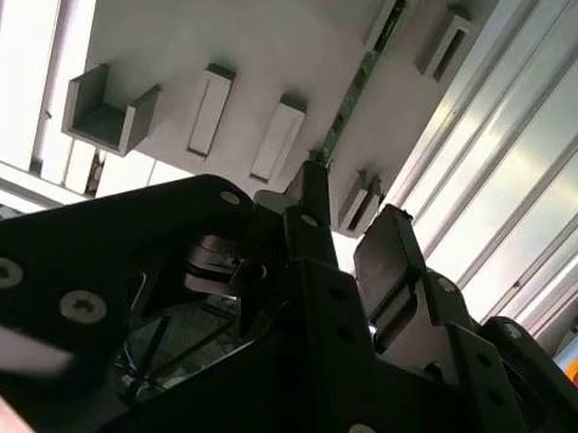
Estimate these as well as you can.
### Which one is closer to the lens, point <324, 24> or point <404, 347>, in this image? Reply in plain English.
Of point <324, 24> and point <404, 347>, the one in front from the camera's view is point <404, 347>.

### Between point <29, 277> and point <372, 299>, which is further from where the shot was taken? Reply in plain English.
When point <372, 299> and point <29, 277> are compared by camera distance, the farther is point <372, 299>.

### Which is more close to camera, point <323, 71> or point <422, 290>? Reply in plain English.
Between point <323, 71> and point <422, 290>, the lens is nearest to point <422, 290>.

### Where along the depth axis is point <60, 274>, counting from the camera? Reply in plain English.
Relative to the camera, point <60, 274> sits at a depth of 0.073 m.

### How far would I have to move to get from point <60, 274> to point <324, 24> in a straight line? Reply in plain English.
A string stretched from point <60, 274> to point <324, 24> would measure 0.241 m.

